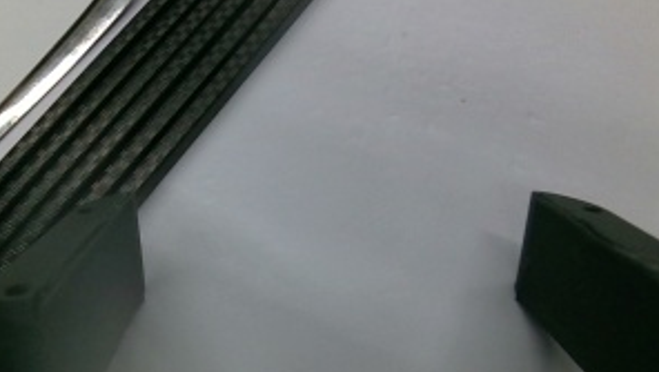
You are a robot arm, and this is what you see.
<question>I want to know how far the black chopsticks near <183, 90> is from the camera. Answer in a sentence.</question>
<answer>Relative to the camera, the black chopsticks near <183, 90> sits at a depth of 120 millimeters.</answer>
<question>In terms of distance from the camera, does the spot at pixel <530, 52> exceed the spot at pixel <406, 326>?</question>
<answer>yes</answer>
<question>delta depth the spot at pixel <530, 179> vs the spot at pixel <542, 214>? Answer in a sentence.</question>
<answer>Depth-wise, the spot at pixel <530, 179> exceeds the spot at pixel <542, 214> by 33 millimeters.</answer>
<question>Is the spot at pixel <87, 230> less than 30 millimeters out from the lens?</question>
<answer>no</answer>
